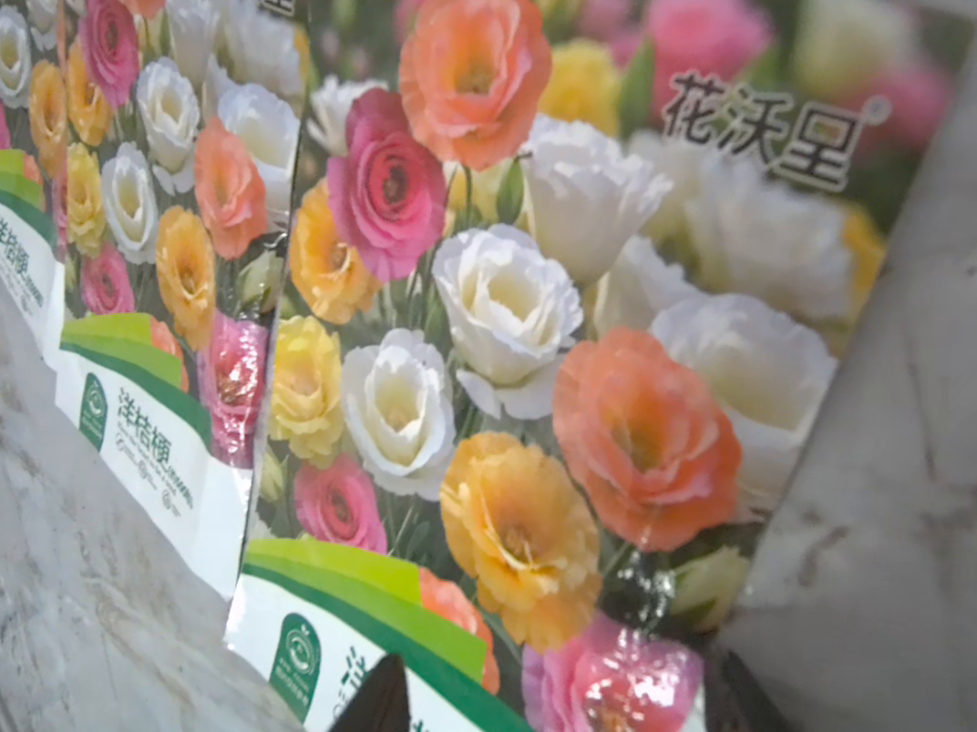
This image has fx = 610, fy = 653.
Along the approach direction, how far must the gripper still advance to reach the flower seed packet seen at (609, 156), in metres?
0.035 metres

